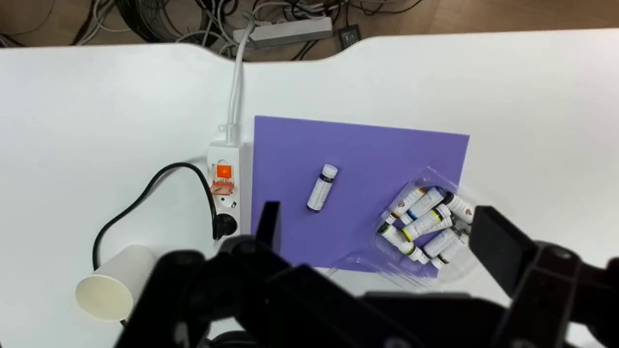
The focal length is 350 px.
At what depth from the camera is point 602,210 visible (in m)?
0.56

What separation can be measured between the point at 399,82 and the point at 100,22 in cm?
118.6

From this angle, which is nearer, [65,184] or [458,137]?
[458,137]

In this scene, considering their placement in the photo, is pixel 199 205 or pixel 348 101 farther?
pixel 199 205

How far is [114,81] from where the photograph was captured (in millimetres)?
525

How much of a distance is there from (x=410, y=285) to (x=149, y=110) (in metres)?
0.51

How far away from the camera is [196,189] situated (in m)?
0.58

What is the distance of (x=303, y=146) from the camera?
54.6 centimetres

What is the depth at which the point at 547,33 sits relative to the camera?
1.591ft

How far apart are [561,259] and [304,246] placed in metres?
0.51

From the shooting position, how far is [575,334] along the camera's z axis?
0.63m

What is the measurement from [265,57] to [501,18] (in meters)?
0.77

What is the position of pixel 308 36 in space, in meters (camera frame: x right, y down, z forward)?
(-0.009, -0.443, 1.127)

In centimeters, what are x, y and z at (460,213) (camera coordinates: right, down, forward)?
(22.4, 5.8, 53.7)

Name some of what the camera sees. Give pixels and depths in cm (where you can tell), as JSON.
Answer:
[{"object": "black plug", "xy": [225, 224], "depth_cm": 53.8}, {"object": "white cord", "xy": [236, 89]}, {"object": "lone vial", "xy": [321, 189], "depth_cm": 54.4}, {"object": "purple mat", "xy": [357, 145], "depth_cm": 54.2}]

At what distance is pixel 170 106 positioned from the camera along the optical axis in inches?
20.95

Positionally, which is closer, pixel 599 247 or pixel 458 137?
pixel 458 137

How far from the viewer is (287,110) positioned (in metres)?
0.53
